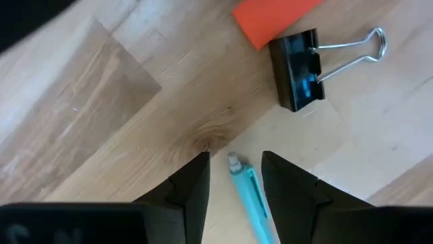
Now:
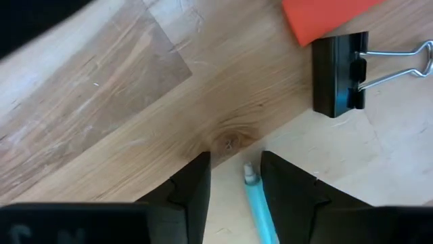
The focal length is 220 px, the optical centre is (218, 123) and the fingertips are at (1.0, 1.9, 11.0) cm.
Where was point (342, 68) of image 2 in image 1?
[298, 64]
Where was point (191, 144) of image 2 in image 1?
[171, 152]
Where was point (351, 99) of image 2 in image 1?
[312, 91]
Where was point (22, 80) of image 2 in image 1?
[8, 115]
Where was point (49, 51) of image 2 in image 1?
[28, 85]
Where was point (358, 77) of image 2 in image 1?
[315, 71]
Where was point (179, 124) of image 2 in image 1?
[157, 135]
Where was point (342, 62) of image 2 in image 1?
[297, 59]
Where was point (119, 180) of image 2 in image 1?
[111, 193]
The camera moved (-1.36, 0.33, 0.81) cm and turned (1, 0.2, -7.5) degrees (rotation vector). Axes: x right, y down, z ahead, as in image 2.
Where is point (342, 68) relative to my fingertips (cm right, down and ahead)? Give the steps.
In image 1: (298, 64)
Lens distortion: small
With the camera's turn undone = (298, 64) rotated by (-1, -0.2, 7.5) degrees = (304, 79)
Shift in x = 304 - 342 = -38 px
Pixels from centre = 304 - 218 = 86 px
Depth = (focal length · move right - pixels from centre · move ahead) / shift = (220 · (-1.36) - 86 · 0.81) / (-38) = (-299.2 - 69.66) / (-38) = -368.86 / (-38) = 9.7 cm
Right of the camera = (x - centre x) · depth / focal length = (342 - 218) · 9.7 / 220 = 5.5 cm
Down from the camera = (y - centre y) · depth / focal length = (68 - 123) · 9.7 / 220 = -2.4 cm
Offset = (right, down, depth) - fingertips = (5.5, -2.4, 9.7) - (1.0, 1.9, 11.0) = (4.5, -4.3, -1.3) cm
Between the fingers? no
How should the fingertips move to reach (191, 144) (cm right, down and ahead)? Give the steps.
In image 1: (171, 152)
Lens distortion: small
With the camera's turn undone = (171, 152) rotated by (-1, -0.2, 7.5) degrees = (166, 149)
Shift in x = 166 - 191 = -25 px
Pixels from centre = 166 - 218 = -52 px
Depth = (focal length · move right - pixels from centre · move ahead) / shift = (220 · (-1.36) - (-52) · 0.81) / (-25) = (-299.2 - (-42.12)) / (-25) = -257.08 / (-25) = 10.3 cm
Right of the camera = (x - centre x) · depth / focal length = (191 - 218) · 10.3 / 220 = -1.3 cm
Down from the camera = (y - centre y) · depth / focal length = (144 - 123) · 10.3 / 220 = 1.0 cm
Offset = (right, down, depth) - fingertips = (-1.3, 1.0, 10.3) - (1.0, 1.9, 11.0) = (-2.3, -0.9, -0.7) cm
Between the fingers? maybe
